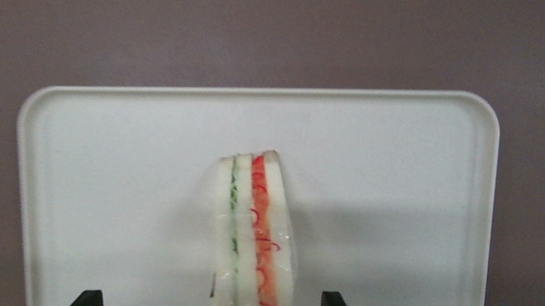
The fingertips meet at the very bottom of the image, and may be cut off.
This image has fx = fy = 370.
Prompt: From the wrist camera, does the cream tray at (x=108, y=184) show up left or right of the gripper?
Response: left

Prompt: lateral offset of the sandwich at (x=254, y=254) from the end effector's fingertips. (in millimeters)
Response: I'd say 20 mm to the right.

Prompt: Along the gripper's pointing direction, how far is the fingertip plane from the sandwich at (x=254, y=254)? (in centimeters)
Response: Approximately 7.3 cm.

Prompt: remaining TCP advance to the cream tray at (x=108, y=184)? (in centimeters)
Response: Roughly 14.6 cm.

